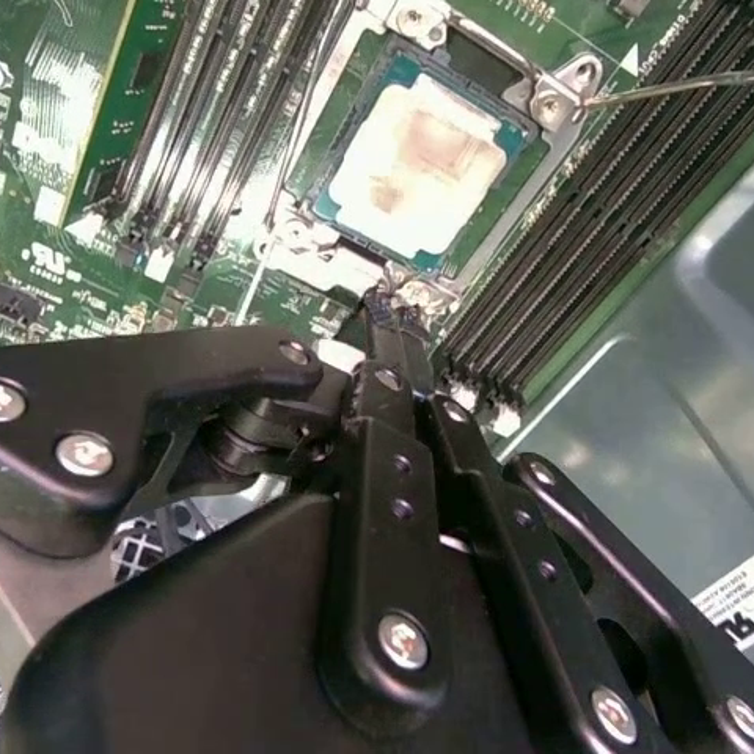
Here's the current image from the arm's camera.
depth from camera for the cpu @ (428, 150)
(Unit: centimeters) 18.3
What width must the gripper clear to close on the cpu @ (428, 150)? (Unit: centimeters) 4.3
